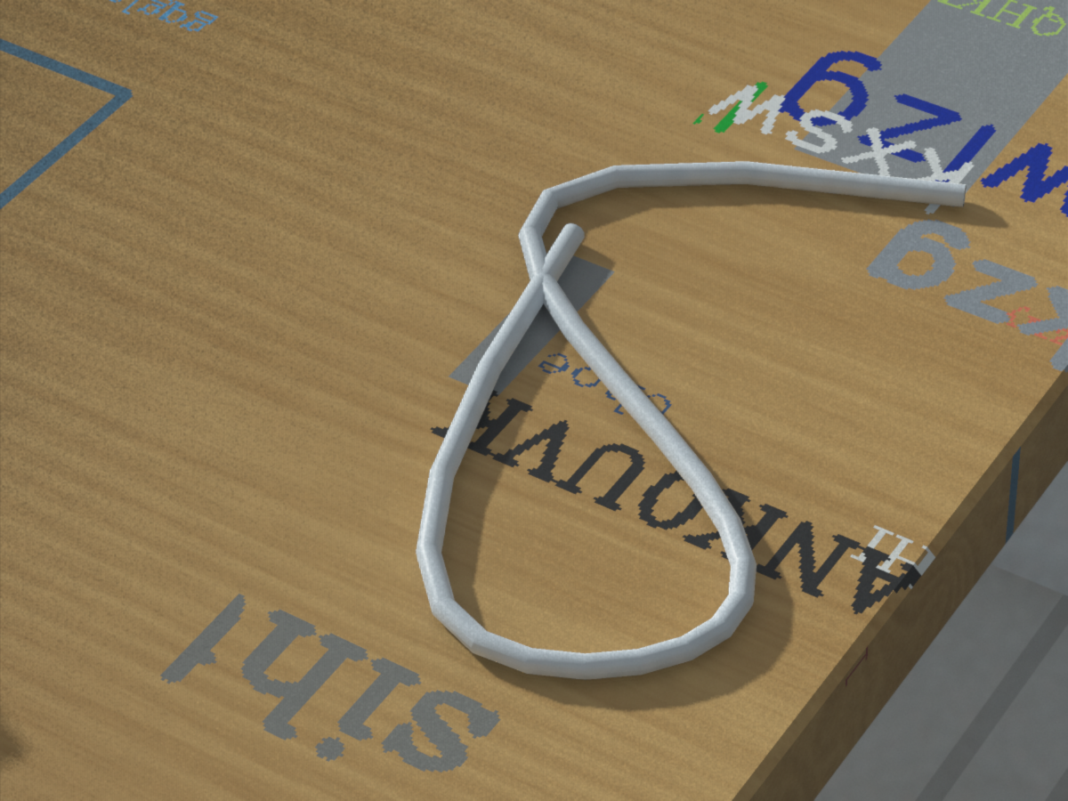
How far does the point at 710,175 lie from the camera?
2.397 ft

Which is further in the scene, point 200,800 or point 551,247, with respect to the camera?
point 551,247

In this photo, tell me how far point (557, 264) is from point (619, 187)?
34mm

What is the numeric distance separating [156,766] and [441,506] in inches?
3.26

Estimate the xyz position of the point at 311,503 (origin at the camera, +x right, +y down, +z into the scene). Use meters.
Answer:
(-0.046, 0.021, 0.664)

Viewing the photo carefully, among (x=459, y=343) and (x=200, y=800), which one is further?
(x=459, y=343)

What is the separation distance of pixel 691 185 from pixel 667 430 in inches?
3.36

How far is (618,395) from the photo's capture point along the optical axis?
0.679 metres

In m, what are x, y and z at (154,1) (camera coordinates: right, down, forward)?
(-0.093, -0.098, 0.795)

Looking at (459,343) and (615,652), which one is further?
(459,343)

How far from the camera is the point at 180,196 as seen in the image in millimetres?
739

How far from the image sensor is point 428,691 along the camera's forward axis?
24.59 inches

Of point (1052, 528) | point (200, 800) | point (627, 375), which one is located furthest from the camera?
point (1052, 528)

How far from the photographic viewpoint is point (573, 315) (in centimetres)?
69.6

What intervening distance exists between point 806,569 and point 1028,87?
166 mm

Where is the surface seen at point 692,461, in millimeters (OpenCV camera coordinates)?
(33, 12, 661)

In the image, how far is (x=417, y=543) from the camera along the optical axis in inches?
25.57

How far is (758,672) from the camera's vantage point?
0.625 m

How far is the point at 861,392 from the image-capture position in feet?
2.236

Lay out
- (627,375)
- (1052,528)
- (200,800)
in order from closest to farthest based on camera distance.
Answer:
(200,800) < (627,375) < (1052,528)

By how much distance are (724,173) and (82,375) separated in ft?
0.498

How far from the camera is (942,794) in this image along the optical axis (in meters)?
1.681
